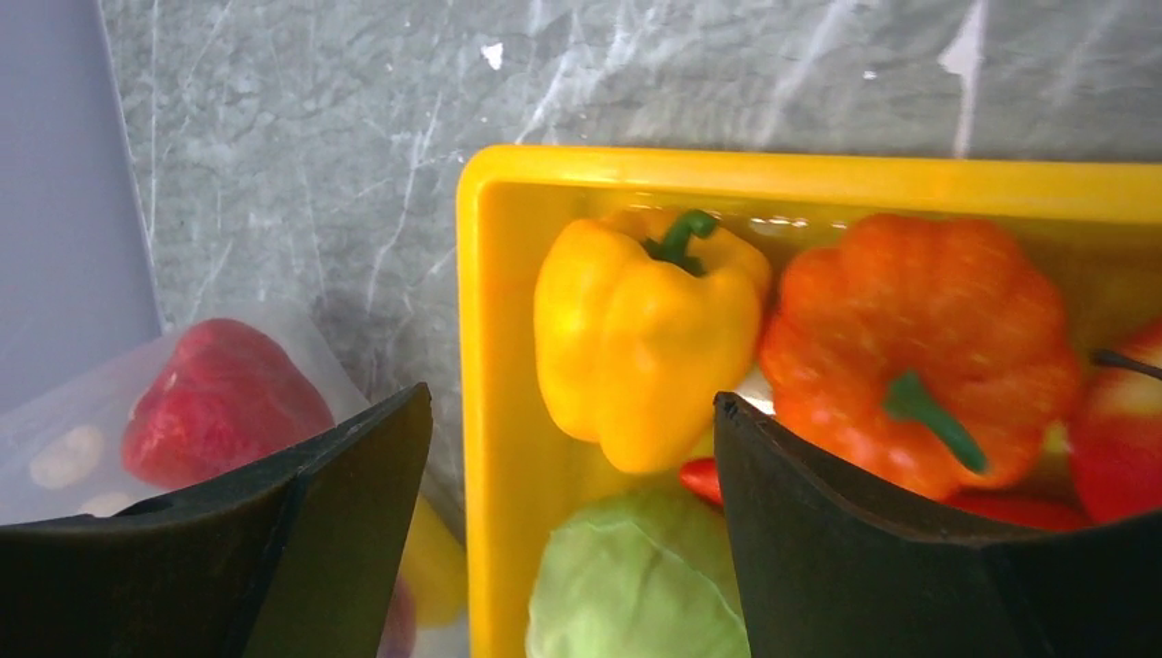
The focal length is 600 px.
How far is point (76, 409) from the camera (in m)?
0.456
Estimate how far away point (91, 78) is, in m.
0.438
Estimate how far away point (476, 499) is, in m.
0.236
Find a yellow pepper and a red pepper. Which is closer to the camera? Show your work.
Yellow pepper: at (651, 295), depth ≈ 16.9 cm
Red pepper: at (232, 405), depth ≈ 25.8 cm
Depths: 16.9 < 25.8
Closer to the camera: yellow pepper
